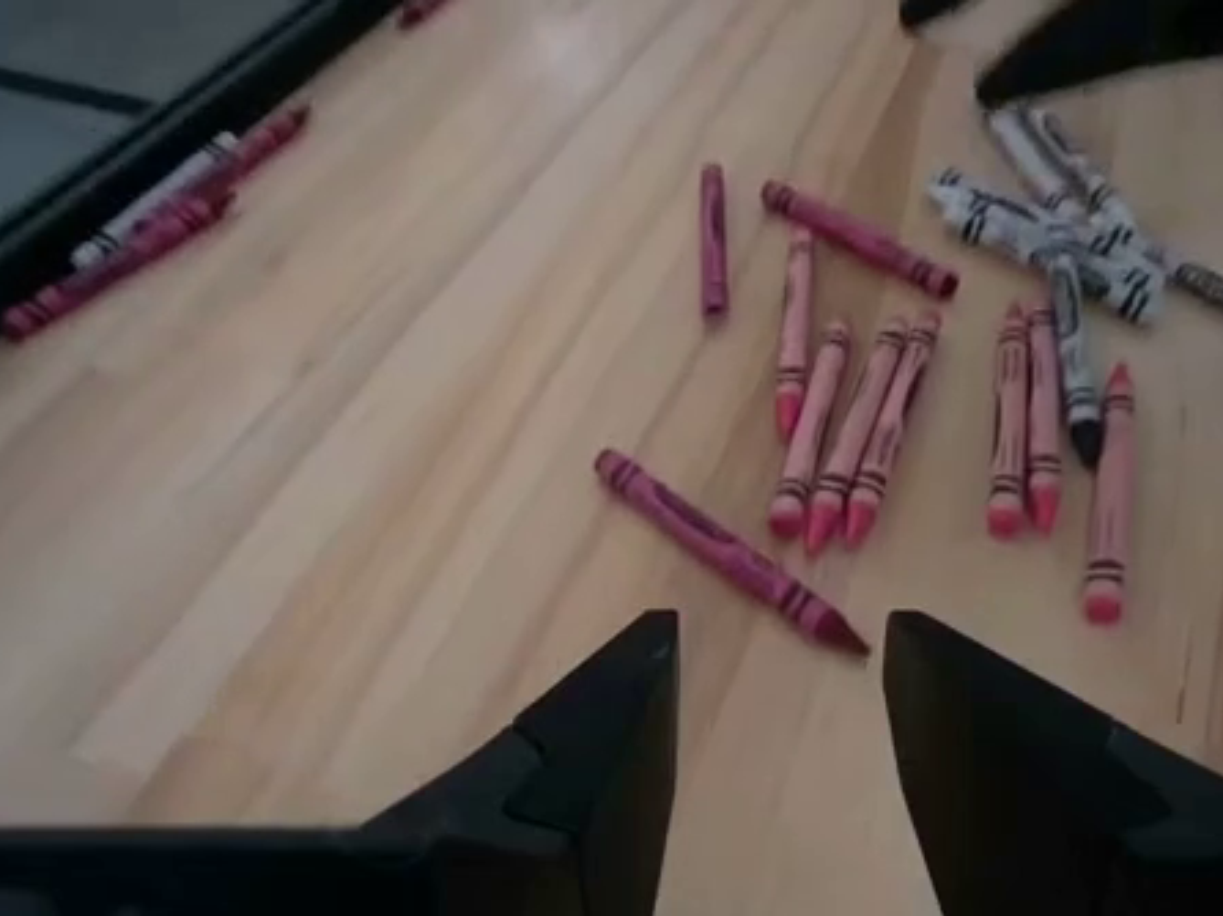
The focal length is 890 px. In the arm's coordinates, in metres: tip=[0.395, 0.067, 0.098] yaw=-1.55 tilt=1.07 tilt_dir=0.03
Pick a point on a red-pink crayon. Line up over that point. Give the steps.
Red-pink crayon: pixel (706, 538)
Going straight down, the gripper lands at: (773, 906)
Gap right in the picture ≈ -0.015 m
Gap up in the picture ≈ 0.089 m
Picture right, in the arm's axes = (cos(yaw), sin(yaw)) = (cos(-1.55), sin(-1.55)) = (0.021, -1.000)
Picture up, in the arm's axes = (-sin(yaw), cos(yaw)) = (1.000, 0.021)
Move = gap right × picture right + gap up × picture up = -0.015 × (0.021, -1.000) + 0.089 × (1.000, 0.021) = (0.089, 0.017) m
Goal = tip + move = (0.395, 0.067) + (0.089, 0.017) = (0.484, 0.084) m
Length of the move = √(0.089² + 0.017²) = 0.091 m
Already lined up (within 0.02 m)? 0.091 ≥ 0.02, so no
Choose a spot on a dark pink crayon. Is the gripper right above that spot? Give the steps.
Dark pink crayon: pixel (196, 215)
Going straight down, the gripper lands at: (773, 906)
Gap right in the picture ≈ -0.202 m
Gap up in the picture ≈ 0.234 m
Picture right, in the arm's axes = (cos(yaw), sin(yaw)) = (cos(-1.55), sin(-1.55)) = (0.021, -1.000)
Picture up, in the arm's axes = (-sin(yaw), cos(yaw)) = (1.000, 0.021)
Move = gap right × picture right + gap up × picture up = -0.202 × (0.021, -1.000) + 0.234 × (1.000, 0.021) = (0.230, 0.207) m
Goal = tip + move = (0.395, 0.067) + (0.230, 0.207) = (0.625, 0.274) m
Length of the move = √(0.230² + 0.207²) = 0.309 m
Lined up (within 0.02 m)? 0.309 ≥ 0.02, so no
